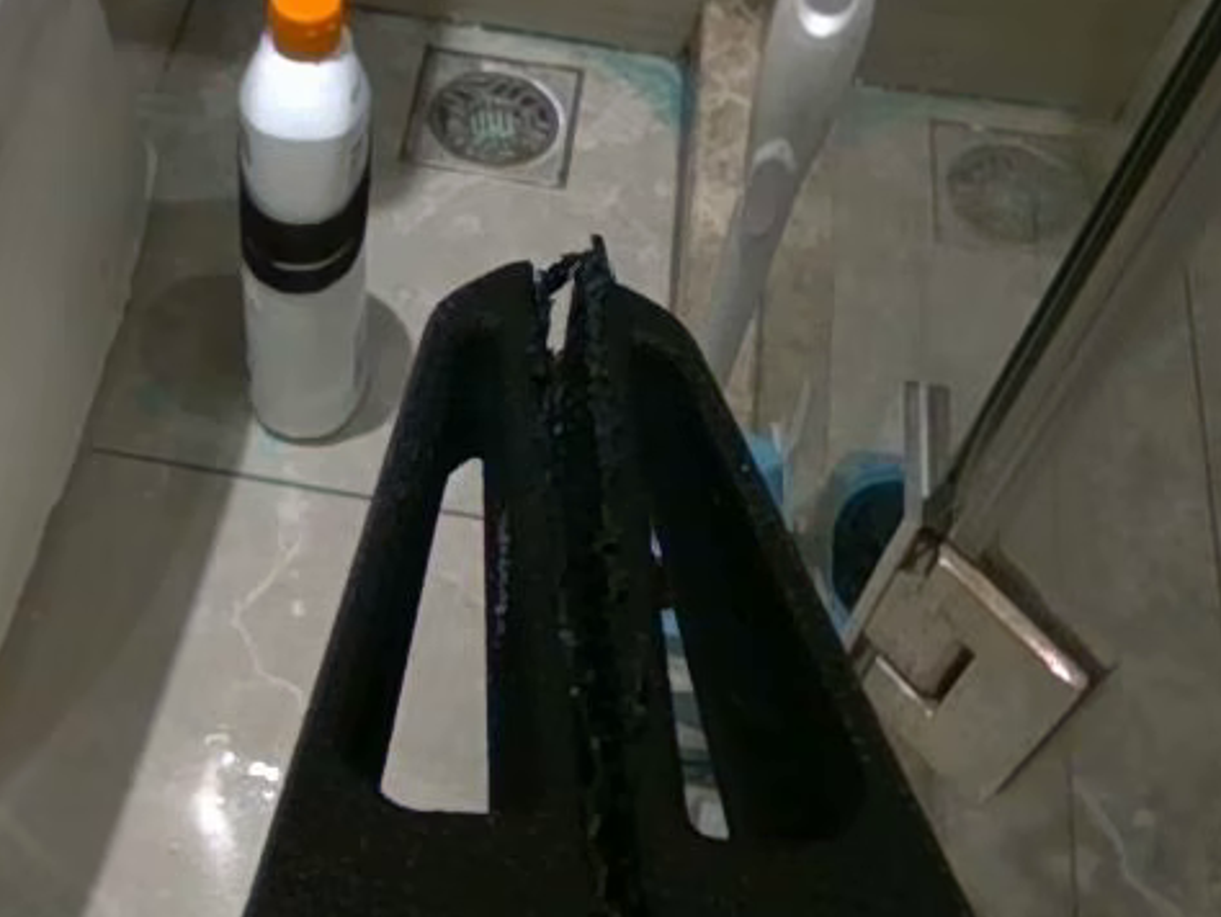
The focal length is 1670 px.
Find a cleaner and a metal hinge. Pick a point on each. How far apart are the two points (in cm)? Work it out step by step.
Cleaner: at (302, 209), depth ≈ 74.3 cm
Metal hinge: at (969, 660), depth ≈ 50.5 cm
Gap across the image ≈ 27.0 cm
Depth gap = 74.3 − 50.5 = 23.8 cm
Straight-line distance = √(gap across the image² + depth gap²) = √(27.0² + 23.8²) = 36.0 cm
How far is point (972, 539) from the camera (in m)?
0.48
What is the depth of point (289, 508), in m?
0.87
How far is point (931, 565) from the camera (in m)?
0.50
